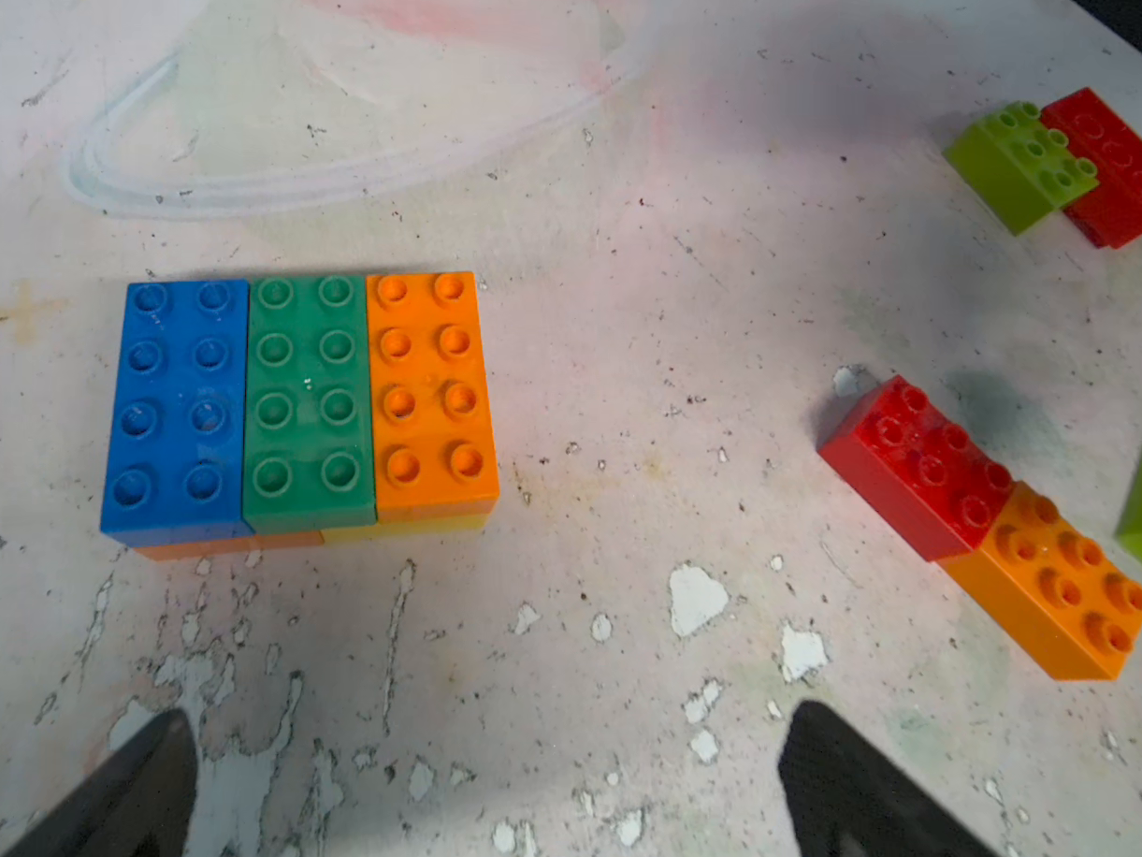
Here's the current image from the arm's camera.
**From this photo, how wide is the green brick located at (308, 431)? Report lengths in meters.**
0.030 m

**What depth would a depth sensor at the camera report for the green brick located at (308, 431)? Report lengths in meters.**
0.162 m

**Which one is more in the foreground, the block located at (1044, 580) or the blue brick located at (177, 416)?**
the blue brick

**length the blue brick located at (177, 416) please
Report lengths in meters.**
0.065 m

